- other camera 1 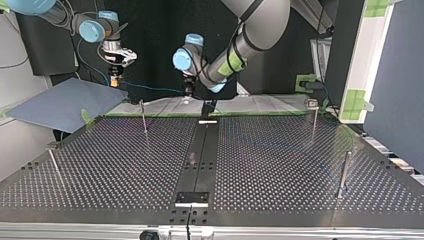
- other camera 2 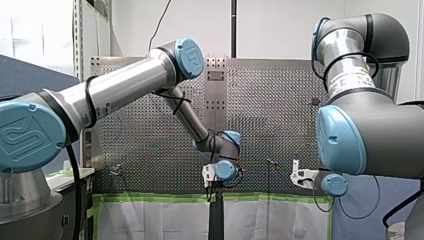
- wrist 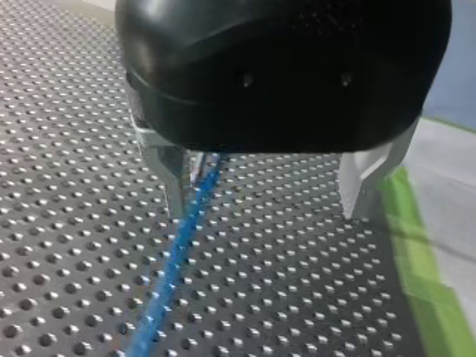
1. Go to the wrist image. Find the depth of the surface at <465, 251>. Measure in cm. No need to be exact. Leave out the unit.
47
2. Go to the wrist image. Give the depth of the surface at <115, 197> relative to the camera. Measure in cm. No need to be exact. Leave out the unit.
38
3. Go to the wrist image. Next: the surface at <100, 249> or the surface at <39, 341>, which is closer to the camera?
surface at <39, 341>
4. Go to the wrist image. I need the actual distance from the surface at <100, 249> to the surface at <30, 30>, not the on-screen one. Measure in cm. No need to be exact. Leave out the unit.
40
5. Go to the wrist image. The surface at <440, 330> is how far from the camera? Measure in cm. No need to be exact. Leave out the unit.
36
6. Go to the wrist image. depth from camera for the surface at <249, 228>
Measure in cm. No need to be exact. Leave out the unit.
39
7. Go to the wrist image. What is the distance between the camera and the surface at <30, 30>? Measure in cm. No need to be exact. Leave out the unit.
59
